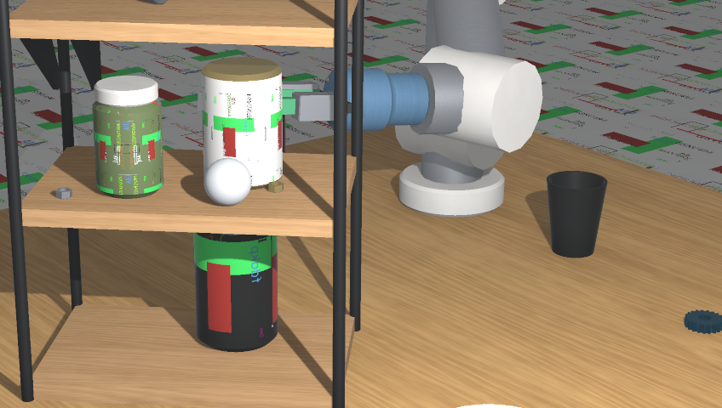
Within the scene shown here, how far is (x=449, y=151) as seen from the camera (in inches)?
76.31

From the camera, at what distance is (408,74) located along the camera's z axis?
5.607 ft

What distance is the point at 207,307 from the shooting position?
152.7cm

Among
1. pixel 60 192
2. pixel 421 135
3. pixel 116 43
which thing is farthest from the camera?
pixel 116 43

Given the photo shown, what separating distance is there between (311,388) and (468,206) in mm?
543

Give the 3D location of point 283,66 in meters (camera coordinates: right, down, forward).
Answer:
(-0.249, -0.439, 5.063)

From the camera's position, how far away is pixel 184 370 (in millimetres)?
1500

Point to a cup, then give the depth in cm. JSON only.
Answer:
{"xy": [575, 212], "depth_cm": 180.4}

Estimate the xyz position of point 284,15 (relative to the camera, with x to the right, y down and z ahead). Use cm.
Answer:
(-6.6, -16.4, 137.8)

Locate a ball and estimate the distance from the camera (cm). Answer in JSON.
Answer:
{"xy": [227, 181], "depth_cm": 140.0}

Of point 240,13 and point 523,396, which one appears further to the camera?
point 523,396

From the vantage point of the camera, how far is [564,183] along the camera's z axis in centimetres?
185.5

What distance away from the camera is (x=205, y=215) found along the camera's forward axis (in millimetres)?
1401

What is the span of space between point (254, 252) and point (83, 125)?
301.3 centimetres

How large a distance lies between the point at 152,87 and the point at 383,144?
84.3 centimetres

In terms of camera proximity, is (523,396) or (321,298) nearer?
(523,396)

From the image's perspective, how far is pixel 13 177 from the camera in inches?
54.95

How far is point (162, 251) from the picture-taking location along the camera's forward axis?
6.024 feet

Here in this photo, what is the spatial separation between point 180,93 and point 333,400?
3387 mm
